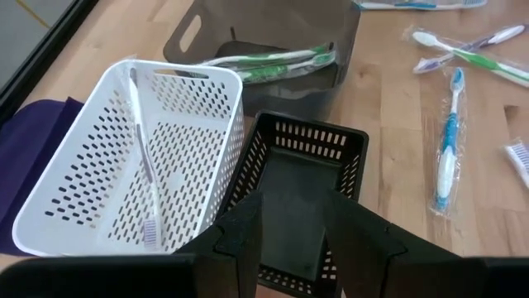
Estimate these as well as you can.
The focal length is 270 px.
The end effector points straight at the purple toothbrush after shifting 194 millimetres to the right and 44 millimetres up.
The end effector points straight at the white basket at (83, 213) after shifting 191 millimetres to the left and 92 millimetres down.
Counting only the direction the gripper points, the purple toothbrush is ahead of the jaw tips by 257 millimetres.
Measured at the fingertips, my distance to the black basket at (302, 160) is 196 millimetres.
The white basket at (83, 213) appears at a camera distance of 262 millimetres.
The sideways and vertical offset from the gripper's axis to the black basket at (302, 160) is 29 millimetres to the right and 57 millimetres down.
